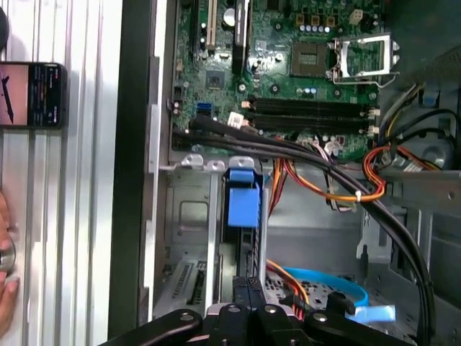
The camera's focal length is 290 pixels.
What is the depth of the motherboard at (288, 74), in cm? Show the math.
Actual size ≈ 22.9 cm
Edge pixels: (174, 67), (369, 80)
Apparent size = √((369 − 174)² + (80 − 67)²) = 195 px
Depth = focal length × actual size ÷ apparent size = 290 × 22.9 ÷ 195 = 34.1 cm
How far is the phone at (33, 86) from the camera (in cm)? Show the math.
Actual size ≈ 7.8 cm
Edge pixels: (32, 127), (34, 62)
Apparent size = √((34 − 32)² + (127 − 62)²) = 65 px
Depth = focal length × actual size ÷ apparent size = 290 × 7.8 ÷ 65 = 34.8 cm
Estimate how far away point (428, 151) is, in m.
0.352
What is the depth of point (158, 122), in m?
0.188
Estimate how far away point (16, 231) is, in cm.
35.3
